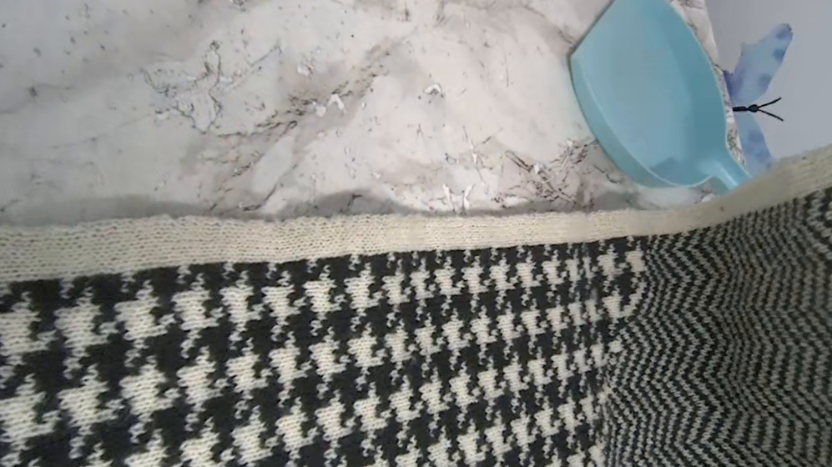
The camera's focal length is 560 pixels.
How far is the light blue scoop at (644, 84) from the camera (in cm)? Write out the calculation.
Physical span ≈ 13.3 cm
Endpoints: (601, 16), (704, 181)
Span in pixels = √((704 − 601)² + (181 − 16)²) = 195 px
Depth = focal length × physical span / span in pixels = 560 × 13.3 / 195 = 38.2 cm
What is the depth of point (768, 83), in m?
0.546
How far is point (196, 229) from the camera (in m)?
0.217
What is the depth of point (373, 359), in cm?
25.4
